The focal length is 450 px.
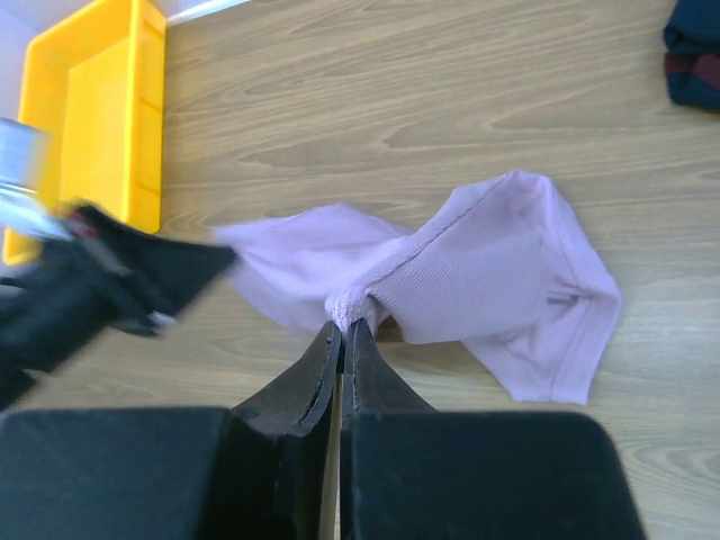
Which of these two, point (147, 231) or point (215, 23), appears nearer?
point (147, 231)

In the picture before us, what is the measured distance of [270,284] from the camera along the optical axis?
34.5 cm

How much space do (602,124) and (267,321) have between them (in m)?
0.368

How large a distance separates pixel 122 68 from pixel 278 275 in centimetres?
55.2

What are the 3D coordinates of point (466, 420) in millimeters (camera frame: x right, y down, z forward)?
(8, 11, 33)

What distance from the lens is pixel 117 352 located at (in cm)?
56.0

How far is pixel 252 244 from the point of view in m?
0.359

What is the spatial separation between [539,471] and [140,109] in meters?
0.648

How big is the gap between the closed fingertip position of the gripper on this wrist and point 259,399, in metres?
0.069

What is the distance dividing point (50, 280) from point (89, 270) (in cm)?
2.4

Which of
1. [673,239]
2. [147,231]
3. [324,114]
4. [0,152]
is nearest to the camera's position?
[0,152]

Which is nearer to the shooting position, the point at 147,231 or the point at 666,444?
the point at 666,444

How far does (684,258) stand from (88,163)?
750mm

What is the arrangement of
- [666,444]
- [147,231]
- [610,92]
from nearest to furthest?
[666,444]
[610,92]
[147,231]

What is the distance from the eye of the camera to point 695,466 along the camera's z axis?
305mm

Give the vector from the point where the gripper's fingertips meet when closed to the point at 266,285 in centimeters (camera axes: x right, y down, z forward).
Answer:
(-7.1, -1.0, 20.4)

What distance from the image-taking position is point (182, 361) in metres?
0.513

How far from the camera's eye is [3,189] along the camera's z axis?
0.249 metres

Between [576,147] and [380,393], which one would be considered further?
[576,147]

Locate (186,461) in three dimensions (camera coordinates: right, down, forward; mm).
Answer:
(-13, 13, 31)

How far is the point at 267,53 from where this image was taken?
0.556 m

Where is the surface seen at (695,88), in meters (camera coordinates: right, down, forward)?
(0.253, -0.140, 0.333)

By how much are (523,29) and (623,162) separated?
6.51 inches

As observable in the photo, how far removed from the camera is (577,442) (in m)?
0.032

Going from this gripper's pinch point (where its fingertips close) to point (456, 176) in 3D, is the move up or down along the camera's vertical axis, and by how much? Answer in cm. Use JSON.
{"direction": "up", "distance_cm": 11.1}

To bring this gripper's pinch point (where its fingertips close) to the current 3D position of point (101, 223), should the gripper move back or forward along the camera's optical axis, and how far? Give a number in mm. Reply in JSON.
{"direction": "forward", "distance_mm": 134}

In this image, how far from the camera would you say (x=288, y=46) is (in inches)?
21.36
